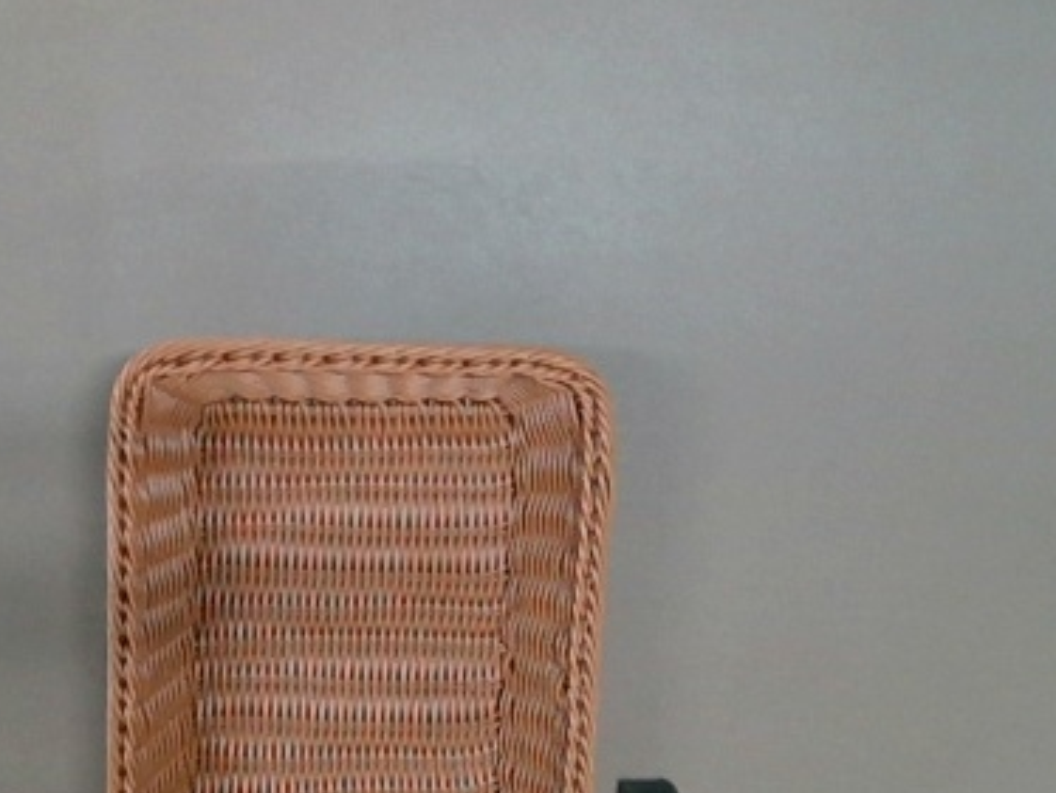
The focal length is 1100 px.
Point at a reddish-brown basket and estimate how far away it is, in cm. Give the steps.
Location: (362, 670)
Opposite edges: (111, 668), (597, 674)
Size in the image = √((597 − 111)² + (674 − 668)²) = 486 px
Actual size ≈ 24.0 cm
Distance from the camera = focal length × actual size ÷ size in the image = 1100 × 24.0 ÷ 486 = 54.3 cm
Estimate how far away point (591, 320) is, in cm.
58.7
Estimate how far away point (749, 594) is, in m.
0.61
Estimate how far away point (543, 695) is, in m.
0.57
